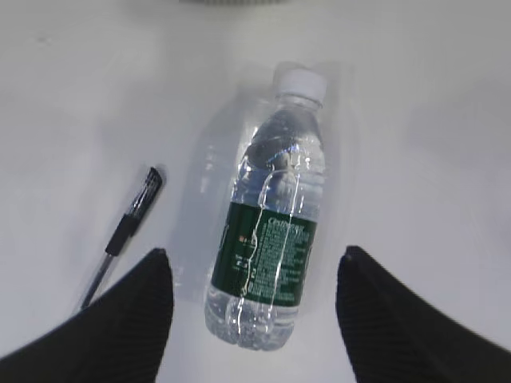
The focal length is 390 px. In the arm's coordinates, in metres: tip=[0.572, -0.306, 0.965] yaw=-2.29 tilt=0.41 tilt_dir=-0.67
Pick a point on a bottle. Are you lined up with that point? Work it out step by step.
Bottle: pixel (275, 231)
Where the gripper would land: (253, 214)
Error right in the picture ≈ 0.013 m
Error up in the picture ≈ -0.010 m
Picture right, in the arm's axes = (cos(yaw), sin(yaw)) = (cos(-2.29), sin(-2.29)) = (-0.659, -0.752)
Picture up, in the arm's axes = (-sin(yaw), cos(yaw)) = (0.752, -0.659)
Move = error right × picture right + error up × picture up = 0.013 × (-0.659, -0.752) + (-0.010) × (0.752, -0.659) = (-0.016, -0.003) m
New position = tip + move = (0.572, -0.306) + (-0.016, -0.003) = (0.556, -0.309) m
Length of the move = √((-0.016)² + (-0.003)²) = 0.016 m
Lined up (within 0.02 m)? 0.016 < 0.02, so yes
